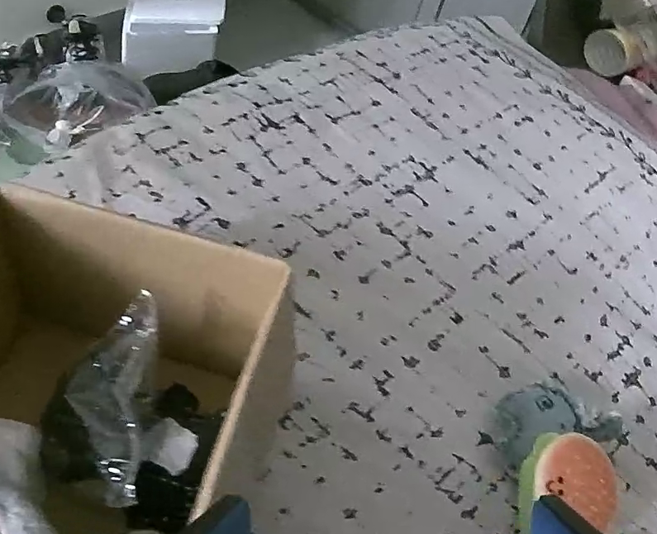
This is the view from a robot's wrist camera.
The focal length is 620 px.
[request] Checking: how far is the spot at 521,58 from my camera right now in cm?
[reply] 56.4 centimetres
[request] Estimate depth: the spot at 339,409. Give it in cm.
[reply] 30.3 centimetres
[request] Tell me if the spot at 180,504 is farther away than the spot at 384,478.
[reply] nope
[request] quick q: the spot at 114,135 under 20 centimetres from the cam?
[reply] nope
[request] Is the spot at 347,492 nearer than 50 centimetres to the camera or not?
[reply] yep
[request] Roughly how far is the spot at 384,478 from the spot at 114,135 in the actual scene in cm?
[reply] 28.8 centimetres
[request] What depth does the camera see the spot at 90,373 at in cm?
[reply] 24.5 centimetres
